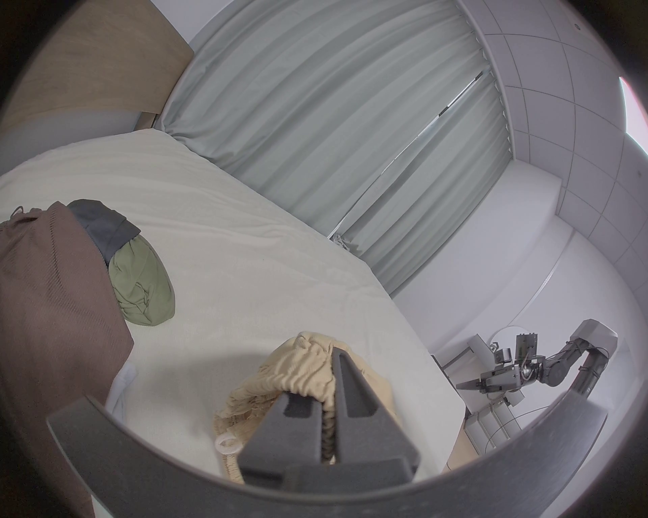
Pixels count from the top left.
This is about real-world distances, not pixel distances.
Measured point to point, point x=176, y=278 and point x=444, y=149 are 185.5cm apart.
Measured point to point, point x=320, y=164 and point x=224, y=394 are 120.5cm apart.
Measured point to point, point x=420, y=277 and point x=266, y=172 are 203.7cm apart.
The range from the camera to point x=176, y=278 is 25.8cm.
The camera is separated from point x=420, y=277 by 203.1cm.
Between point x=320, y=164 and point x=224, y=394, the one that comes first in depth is point x=224, y=394.
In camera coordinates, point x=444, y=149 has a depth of 115.8cm.
